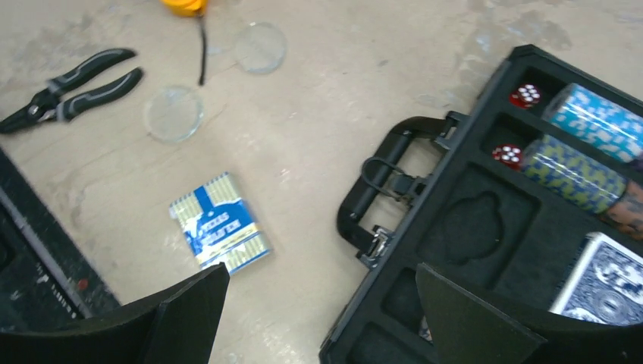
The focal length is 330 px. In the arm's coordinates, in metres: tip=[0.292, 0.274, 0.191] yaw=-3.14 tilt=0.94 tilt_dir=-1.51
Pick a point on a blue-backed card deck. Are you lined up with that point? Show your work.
Blue-backed card deck: pixel (599, 299)
Where the gripper would land if it went straight down: (337, 259)
Gap right in the image ≈ 0.198 m
Gap up in the image ≈ -0.029 m
Image right, in the arm's axes = (cos(yaw), sin(yaw)) = (cos(-3.14), sin(-3.14)) = (-1.000, -0.002)
Image up, in the arm's axes = (-sin(yaw), cos(yaw)) = (0.002, -1.000)
Move = gap right × image right + gap up × image up = 0.198 × (-1.000, -0.002) + (-0.029) × (0.002, -1.000) = (-0.198, 0.029) m
Goal = tip + move = (0.292, 0.274) + (-0.198, 0.029) = (0.094, 0.303) m
Distance to move = √((-0.198)² + 0.029²) = 0.200 m
Lined up (within 0.02 m)? 0.200 ≥ 0.02, so no
